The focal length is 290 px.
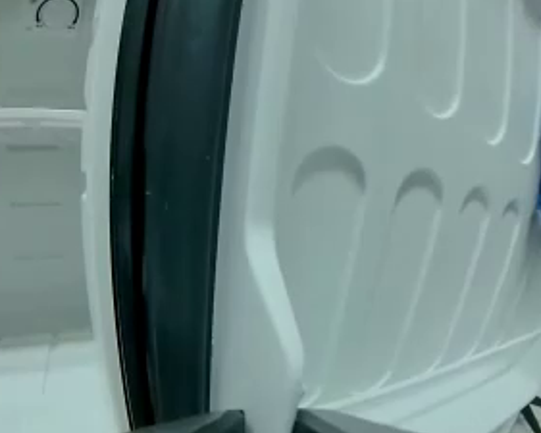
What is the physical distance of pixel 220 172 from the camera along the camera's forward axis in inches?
3.93

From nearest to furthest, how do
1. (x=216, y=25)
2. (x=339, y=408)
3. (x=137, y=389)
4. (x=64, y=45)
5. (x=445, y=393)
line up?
(x=216, y=25), (x=137, y=389), (x=339, y=408), (x=445, y=393), (x=64, y=45)

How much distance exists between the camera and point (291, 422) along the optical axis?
3.30 inches

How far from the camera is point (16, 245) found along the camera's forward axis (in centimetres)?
26.3

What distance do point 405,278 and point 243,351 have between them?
0.114 m

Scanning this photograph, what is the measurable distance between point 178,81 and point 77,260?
0.305 meters

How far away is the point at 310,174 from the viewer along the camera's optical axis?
12.3cm

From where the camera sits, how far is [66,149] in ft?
0.911

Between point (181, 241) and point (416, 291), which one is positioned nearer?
point (181, 241)

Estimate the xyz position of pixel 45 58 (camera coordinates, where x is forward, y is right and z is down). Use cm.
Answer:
(24.7, -23.1, -17.5)

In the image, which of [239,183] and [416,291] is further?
[416,291]

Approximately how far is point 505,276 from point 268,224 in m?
0.255

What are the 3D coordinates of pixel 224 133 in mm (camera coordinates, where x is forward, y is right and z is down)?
(97, -15, -28)

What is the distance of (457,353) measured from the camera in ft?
0.705

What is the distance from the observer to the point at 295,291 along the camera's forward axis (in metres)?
0.132

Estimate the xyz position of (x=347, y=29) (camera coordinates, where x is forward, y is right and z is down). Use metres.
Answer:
(0.118, 0.033, -0.082)

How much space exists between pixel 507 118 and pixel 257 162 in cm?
20.1

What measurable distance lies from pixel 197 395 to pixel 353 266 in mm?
97

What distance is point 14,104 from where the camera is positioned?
9.40 inches

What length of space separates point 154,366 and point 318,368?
0.093m

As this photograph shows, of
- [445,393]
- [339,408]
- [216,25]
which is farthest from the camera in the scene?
[445,393]

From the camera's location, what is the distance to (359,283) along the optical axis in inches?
5.77

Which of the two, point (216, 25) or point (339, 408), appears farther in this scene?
point (339, 408)
